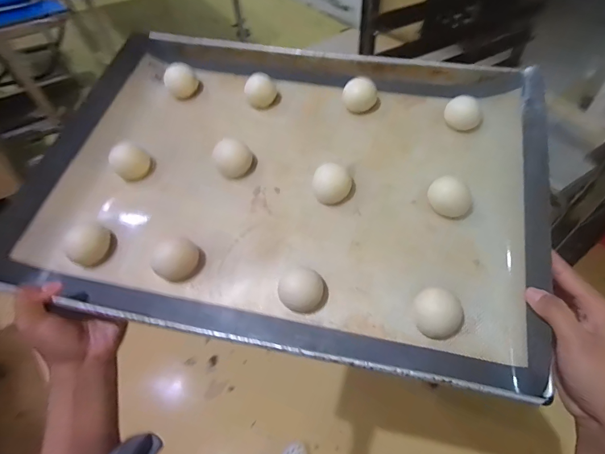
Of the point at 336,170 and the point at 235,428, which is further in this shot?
the point at 235,428

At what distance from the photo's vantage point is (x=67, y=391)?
1.171 ft

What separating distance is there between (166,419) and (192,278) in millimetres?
1314

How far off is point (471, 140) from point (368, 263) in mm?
200

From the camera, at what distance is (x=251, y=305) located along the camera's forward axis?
34.6 centimetres

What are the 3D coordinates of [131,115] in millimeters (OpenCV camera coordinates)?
(-221, -145, 479)

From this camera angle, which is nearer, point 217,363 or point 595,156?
point 595,156

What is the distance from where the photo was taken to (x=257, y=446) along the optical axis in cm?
132.5

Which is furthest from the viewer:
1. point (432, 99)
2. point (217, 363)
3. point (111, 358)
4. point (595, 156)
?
point (217, 363)

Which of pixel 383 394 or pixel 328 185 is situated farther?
pixel 383 394

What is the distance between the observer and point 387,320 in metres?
0.319

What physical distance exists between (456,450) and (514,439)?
0.201 meters

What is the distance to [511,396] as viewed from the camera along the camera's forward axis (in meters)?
0.255

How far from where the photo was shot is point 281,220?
0.389 m

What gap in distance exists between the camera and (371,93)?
0.439 metres

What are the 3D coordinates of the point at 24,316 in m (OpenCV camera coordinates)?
(-0.244, 0.079, 0.335)

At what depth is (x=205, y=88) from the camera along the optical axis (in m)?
0.502

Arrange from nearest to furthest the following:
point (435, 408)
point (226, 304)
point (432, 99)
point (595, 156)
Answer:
point (226, 304), point (432, 99), point (595, 156), point (435, 408)

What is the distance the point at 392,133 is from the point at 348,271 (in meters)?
0.189

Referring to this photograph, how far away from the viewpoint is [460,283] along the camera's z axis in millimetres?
329

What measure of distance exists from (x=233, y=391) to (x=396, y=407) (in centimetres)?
64.8

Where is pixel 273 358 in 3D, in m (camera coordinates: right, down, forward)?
(-0.113, 0.546, 1.466)

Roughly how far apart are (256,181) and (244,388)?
1244 mm
